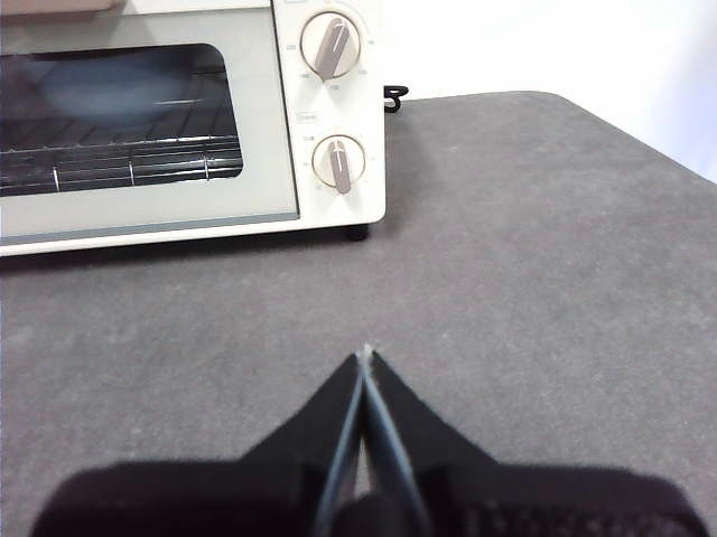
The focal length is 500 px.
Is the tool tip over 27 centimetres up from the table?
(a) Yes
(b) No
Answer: b
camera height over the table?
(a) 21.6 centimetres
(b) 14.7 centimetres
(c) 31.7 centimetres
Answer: a
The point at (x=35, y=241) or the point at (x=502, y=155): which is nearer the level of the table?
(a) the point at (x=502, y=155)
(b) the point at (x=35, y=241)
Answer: a
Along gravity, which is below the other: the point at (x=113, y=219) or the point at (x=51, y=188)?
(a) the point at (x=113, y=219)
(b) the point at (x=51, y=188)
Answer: a
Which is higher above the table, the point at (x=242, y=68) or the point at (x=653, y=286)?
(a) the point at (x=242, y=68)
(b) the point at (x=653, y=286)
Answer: a
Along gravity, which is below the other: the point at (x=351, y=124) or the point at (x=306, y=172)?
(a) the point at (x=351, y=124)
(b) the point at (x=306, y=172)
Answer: b
